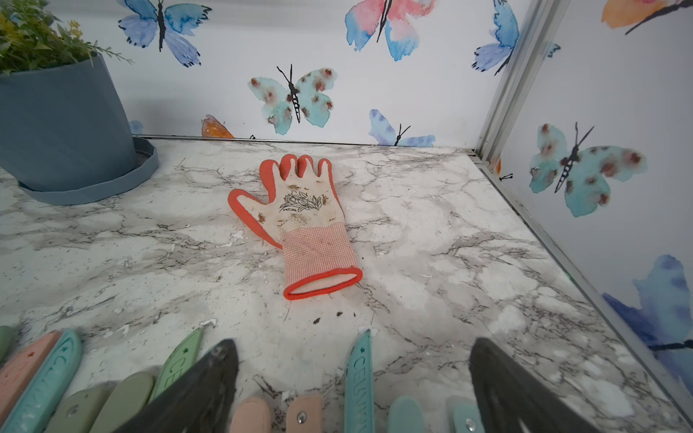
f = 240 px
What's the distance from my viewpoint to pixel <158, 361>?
17.2 centimetres
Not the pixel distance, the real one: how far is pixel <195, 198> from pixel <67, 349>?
17.0 centimetres
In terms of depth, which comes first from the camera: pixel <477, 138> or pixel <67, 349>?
pixel <67, 349>
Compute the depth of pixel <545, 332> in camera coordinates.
20.5 centimetres
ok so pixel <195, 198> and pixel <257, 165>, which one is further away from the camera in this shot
pixel <257, 165>
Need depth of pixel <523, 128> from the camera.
40.9 centimetres
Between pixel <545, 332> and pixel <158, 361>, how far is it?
30.3 centimetres
